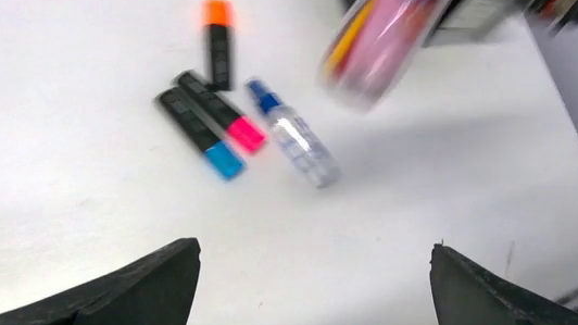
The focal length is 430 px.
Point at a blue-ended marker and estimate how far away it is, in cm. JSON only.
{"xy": [226, 162], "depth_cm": 40.9}
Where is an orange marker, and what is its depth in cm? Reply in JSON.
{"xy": [216, 10], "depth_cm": 45.2}
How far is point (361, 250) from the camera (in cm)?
44.6
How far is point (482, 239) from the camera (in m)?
0.510
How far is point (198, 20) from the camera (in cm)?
45.9
